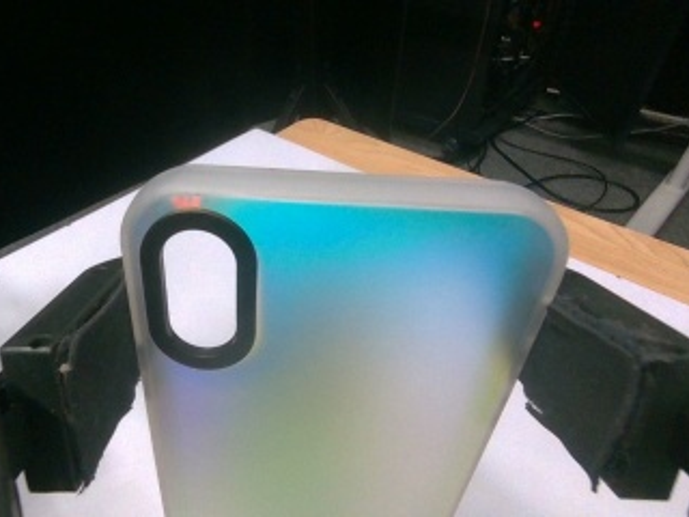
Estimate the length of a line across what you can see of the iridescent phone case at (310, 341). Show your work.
True span ≈ 6.5 cm
Edge pixels: (138, 341), (530, 341)
Apparent span = 530 − 138 = 392 px
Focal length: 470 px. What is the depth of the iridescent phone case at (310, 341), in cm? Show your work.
Depth = focal length × true span ÷ apparent span = 470 × 6.5 ÷ 392 = 7.8 cm
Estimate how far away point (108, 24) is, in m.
1.024
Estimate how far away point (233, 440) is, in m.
0.088
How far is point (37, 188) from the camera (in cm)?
103.1
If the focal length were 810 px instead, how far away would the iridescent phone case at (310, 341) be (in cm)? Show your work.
Depth = focal length × true span ÷ apparent span = 810 × 6.5 ÷ 392 = 13.4 cm
